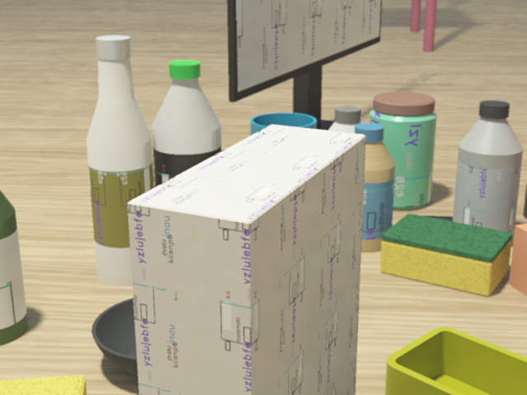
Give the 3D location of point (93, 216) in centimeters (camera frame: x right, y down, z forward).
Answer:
(-16.1, 1.8, 76.0)

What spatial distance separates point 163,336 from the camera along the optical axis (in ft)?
1.196

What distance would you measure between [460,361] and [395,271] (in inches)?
7.62

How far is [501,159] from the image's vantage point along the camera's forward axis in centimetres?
81.3

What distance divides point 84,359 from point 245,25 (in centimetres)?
49.1

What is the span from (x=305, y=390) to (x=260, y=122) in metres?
0.583

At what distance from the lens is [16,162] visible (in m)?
1.158

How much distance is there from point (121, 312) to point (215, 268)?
0.339 m

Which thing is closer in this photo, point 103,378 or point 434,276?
point 103,378

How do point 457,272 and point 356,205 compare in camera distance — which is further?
point 457,272

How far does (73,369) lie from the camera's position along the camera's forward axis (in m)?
0.627

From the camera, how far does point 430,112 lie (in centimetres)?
93.6

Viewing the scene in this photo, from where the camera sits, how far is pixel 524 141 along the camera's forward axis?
4.123 ft

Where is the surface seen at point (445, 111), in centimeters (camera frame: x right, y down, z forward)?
(33.0, -15.6, 145.5)

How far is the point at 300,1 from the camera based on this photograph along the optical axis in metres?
1.109

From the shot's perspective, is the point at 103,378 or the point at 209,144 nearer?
the point at 103,378

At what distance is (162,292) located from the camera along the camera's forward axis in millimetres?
357
